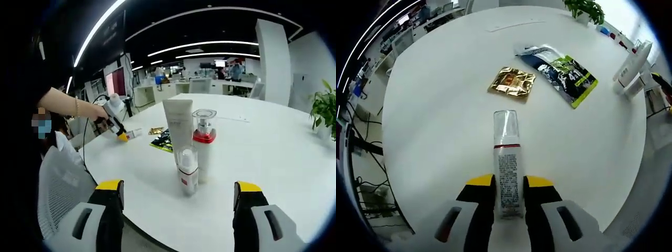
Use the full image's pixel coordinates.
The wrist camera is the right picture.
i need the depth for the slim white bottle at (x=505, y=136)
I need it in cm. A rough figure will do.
About 11 centimetres.

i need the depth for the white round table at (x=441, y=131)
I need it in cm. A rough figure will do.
About 15 centimetres.

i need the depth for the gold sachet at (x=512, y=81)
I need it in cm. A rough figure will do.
About 17 centimetres.

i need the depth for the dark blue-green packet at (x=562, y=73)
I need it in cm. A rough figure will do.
About 18 centimetres.

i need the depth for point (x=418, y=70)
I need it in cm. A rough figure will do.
About 22 centimetres.

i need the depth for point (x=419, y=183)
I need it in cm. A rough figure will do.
About 12 centimetres.

